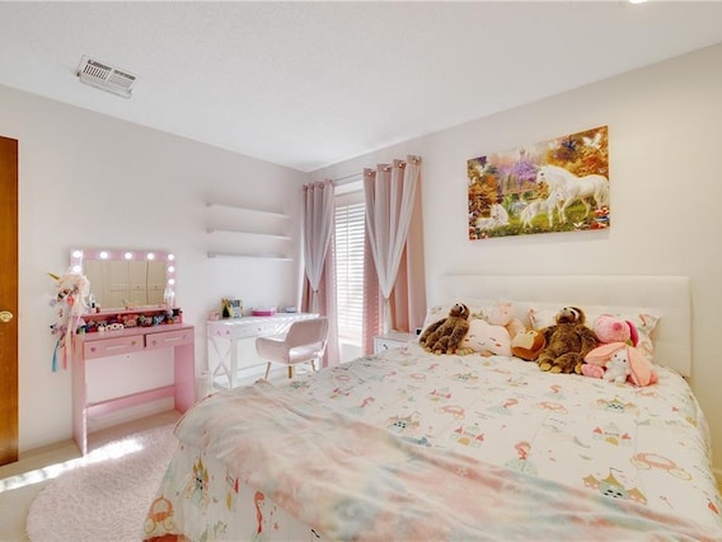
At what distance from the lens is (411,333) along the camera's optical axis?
3.39m

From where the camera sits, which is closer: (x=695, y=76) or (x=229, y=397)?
(x=229, y=397)

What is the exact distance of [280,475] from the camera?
3.33ft

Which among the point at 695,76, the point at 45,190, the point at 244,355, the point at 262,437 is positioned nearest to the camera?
the point at 262,437

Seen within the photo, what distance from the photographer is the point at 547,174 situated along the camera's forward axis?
2680 millimetres

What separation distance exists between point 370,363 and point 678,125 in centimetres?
245

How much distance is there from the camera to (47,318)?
102 inches

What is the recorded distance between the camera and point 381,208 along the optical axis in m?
3.58

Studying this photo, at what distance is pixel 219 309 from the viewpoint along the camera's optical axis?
366 centimetres

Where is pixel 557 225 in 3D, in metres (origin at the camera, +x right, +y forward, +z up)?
(1.47, 2.65, 0.34)

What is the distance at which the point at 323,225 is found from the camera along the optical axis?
4.15 metres

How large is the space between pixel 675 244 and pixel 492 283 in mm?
1148

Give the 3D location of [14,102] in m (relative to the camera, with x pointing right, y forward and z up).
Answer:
(-2.50, 2.46, 1.21)

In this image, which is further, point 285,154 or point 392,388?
point 285,154

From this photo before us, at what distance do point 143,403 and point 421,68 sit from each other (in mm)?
3534

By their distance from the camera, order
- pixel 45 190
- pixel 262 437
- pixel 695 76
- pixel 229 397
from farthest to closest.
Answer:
pixel 45 190
pixel 695 76
pixel 229 397
pixel 262 437

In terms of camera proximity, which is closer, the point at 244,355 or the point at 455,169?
the point at 455,169

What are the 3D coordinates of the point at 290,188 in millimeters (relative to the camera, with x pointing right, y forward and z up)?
(-892, 4366, 1032)

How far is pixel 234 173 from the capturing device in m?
3.80

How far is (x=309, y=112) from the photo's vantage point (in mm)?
2894

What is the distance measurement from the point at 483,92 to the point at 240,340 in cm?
323

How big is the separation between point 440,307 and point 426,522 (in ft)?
7.35

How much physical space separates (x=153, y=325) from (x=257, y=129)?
1.99 m
